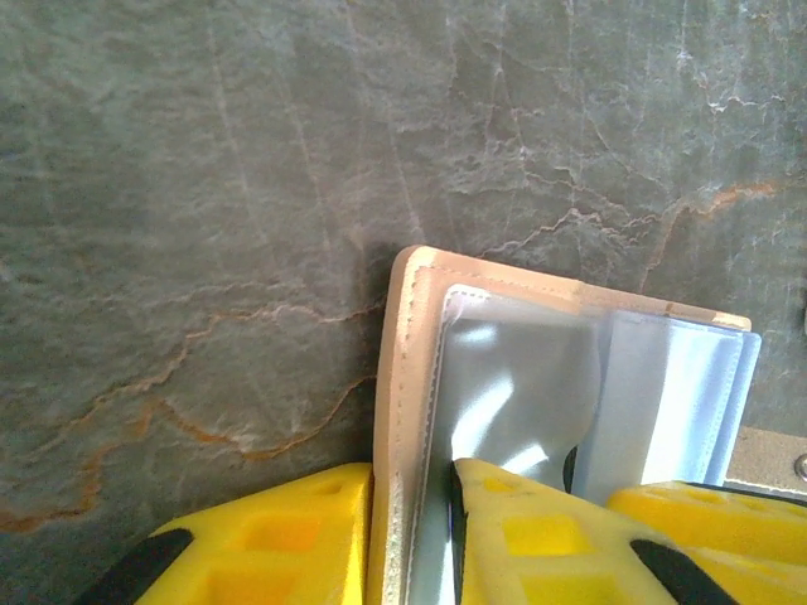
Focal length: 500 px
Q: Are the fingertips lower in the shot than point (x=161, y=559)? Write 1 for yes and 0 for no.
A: 0
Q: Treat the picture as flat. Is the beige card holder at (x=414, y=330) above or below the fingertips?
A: above
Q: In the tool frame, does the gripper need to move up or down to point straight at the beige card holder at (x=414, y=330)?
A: up
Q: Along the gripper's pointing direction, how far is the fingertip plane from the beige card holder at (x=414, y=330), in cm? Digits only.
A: 0.9
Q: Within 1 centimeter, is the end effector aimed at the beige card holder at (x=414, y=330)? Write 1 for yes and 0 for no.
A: 0
